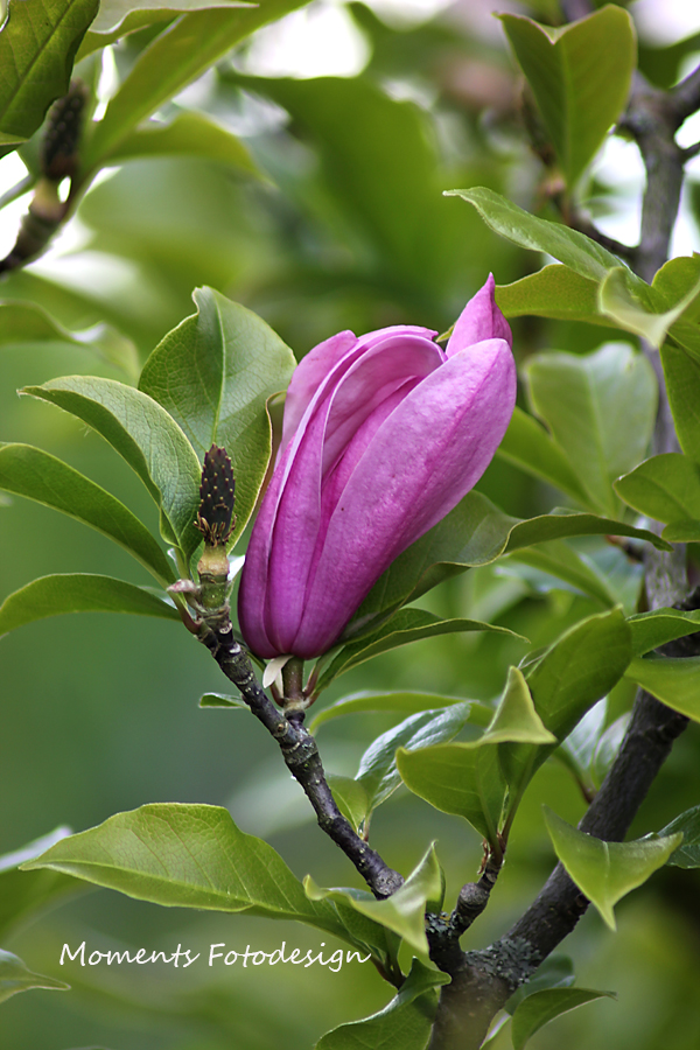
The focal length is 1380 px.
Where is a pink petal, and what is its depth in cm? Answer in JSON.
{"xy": [407, 482], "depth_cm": 28.8}
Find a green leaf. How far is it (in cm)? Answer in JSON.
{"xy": [188, 863], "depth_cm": 29.2}
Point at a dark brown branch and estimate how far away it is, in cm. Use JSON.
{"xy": [299, 758], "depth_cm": 29.1}
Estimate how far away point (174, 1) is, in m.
0.325
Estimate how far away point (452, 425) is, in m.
0.283
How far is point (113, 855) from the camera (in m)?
0.285
